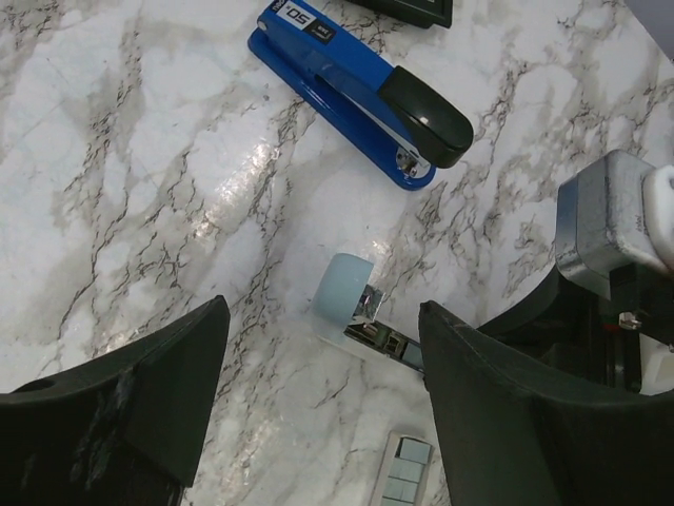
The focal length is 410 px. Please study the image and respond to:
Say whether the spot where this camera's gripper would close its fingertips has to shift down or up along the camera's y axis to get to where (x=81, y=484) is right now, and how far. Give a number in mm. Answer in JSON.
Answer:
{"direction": "down", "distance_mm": 18}

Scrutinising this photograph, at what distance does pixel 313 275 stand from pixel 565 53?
312mm

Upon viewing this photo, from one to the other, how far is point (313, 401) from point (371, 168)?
16.0 centimetres

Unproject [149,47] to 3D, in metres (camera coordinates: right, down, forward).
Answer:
(-0.113, -0.124, 0.241)

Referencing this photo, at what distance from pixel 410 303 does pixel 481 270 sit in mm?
67

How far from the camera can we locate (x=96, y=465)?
0.07m

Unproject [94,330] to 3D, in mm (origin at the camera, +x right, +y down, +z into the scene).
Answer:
(-131, 39, 219)

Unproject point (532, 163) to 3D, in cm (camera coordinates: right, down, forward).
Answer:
(16.1, -7.8, 34.2)

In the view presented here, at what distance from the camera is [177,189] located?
0.24 meters

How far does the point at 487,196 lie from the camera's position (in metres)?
0.32

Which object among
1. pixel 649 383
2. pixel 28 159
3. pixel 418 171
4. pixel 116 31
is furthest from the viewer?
pixel 418 171

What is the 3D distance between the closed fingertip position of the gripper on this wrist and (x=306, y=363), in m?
0.12

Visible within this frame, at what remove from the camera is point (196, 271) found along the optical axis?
240mm

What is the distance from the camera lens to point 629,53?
401mm

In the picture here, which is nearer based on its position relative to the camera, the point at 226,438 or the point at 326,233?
the point at 226,438

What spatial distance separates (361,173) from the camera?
0.28 metres

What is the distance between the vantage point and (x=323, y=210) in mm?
272

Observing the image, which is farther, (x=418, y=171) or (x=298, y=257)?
(x=418, y=171)

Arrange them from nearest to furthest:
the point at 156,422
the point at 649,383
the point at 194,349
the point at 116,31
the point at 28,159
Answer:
the point at 156,422
the point at 194,349
the point at 649,383
the point at 28,159
the point at 116,31

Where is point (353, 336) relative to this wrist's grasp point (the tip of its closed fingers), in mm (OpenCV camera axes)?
(14, 27, 90)

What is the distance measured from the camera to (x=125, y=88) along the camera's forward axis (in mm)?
235

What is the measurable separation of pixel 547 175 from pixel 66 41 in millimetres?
352

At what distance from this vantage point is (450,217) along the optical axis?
0.31m

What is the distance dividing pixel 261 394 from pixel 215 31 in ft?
0.74

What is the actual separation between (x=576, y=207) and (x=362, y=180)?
0.17 meters

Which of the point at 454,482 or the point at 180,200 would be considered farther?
the point at 180,200

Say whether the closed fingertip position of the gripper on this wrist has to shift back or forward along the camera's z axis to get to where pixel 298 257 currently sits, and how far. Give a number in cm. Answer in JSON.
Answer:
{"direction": "forward", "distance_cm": 11.4}
